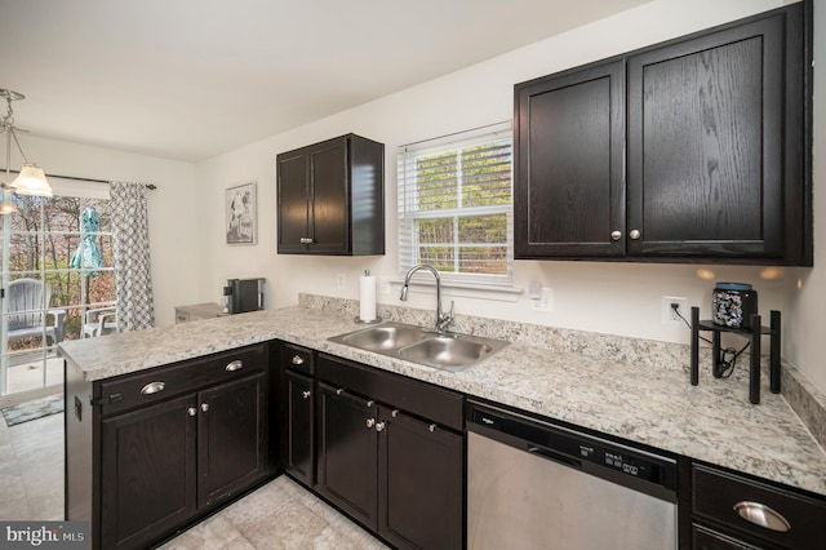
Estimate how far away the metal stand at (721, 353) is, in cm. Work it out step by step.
Opposite edges: (755, 313), (755, 404)
Actual size ≈ 29.6 cm
Size in pixels = 404 - 313 = 91 px
Focal length ≈ 360 px
Distance from the camera = focal length × actual size / size in pixels = 360 × 29.6 / 91 = 117.1 cm
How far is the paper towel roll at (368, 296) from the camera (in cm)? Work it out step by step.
Opposite edges: (367, 275), (367, 323)
Actual size ≈ 31.7 cm
Size in pixels = 323 - 275 = 48 px
Distance from the camera = focal length × actual size / size in pixels = 360 × 31.7 / 48 = 237.8 cm
